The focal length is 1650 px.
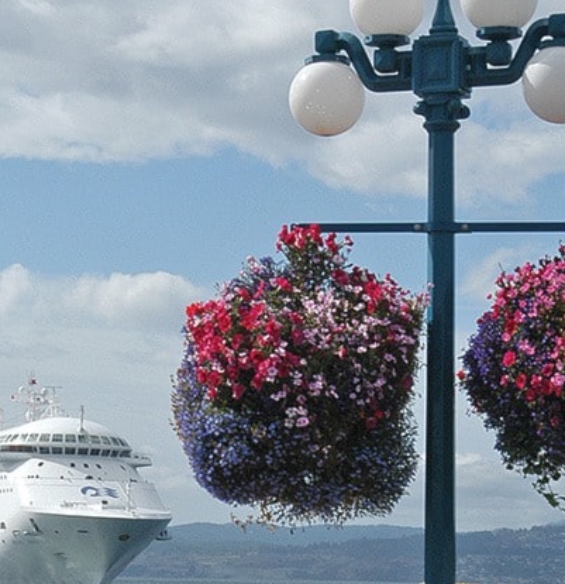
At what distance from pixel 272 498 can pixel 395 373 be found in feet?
3.05

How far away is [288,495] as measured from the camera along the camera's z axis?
857cm

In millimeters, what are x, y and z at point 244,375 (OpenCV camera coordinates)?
(-193, 425, 8348)

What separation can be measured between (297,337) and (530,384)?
3.90 feet

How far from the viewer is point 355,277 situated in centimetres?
856

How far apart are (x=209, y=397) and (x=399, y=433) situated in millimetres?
1015

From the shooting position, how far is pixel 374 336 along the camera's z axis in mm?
8337

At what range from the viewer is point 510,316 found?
27.8 ft

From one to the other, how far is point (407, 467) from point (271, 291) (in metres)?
1.17

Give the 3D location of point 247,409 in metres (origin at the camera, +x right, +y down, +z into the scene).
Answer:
(-0.18, 0.60, 8.38)

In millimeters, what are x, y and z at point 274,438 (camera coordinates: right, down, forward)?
(-43, 739, 8344)

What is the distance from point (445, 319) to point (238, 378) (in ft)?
3.66

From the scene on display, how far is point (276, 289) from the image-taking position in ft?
28.1

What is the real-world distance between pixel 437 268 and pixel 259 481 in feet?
4.71

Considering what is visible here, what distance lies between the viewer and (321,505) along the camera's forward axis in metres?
8.59

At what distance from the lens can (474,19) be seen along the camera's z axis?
8500mm

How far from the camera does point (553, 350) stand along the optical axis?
8.23m

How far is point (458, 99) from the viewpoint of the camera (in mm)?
8553
